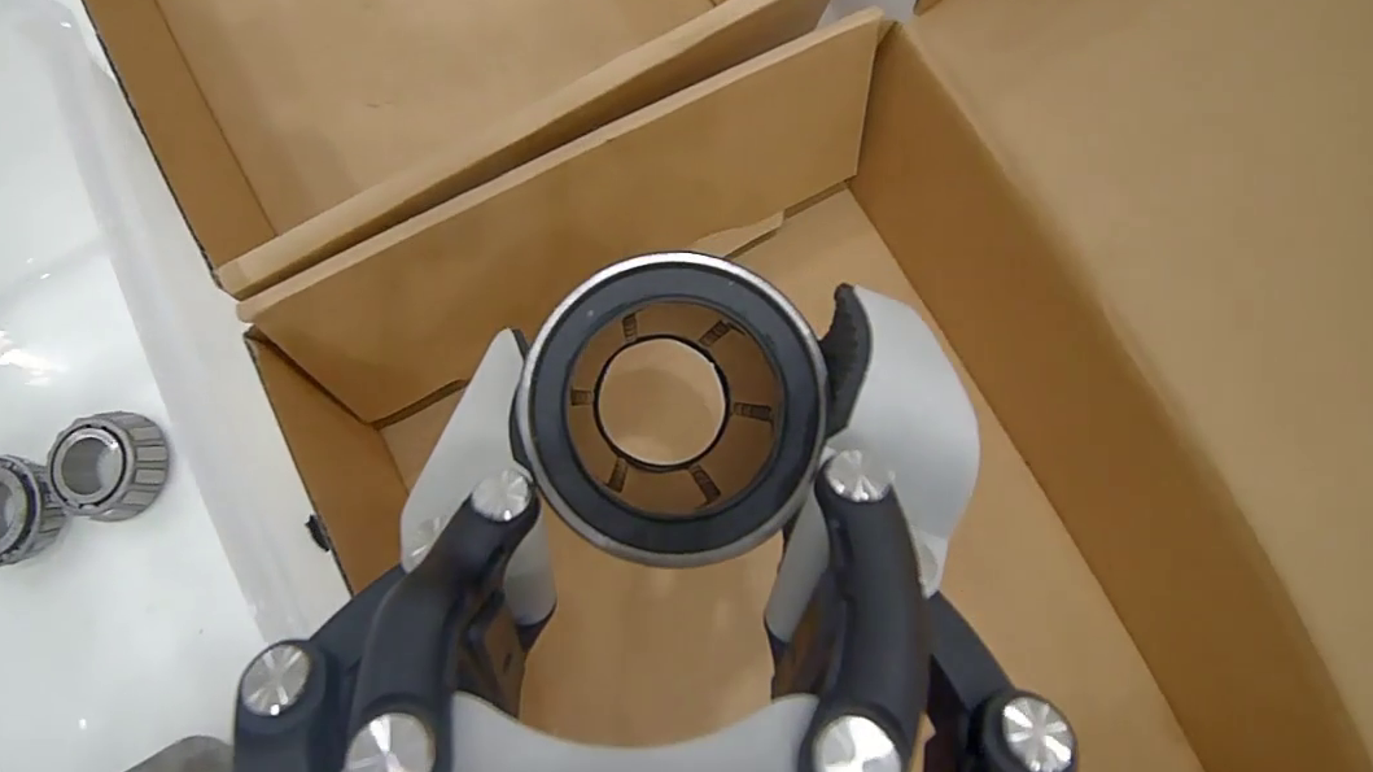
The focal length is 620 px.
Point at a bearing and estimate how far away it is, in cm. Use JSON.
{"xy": [556, 427], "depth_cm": 10.1}
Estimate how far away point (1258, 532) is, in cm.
14.7
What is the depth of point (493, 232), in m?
0.18
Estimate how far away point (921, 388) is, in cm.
9.4
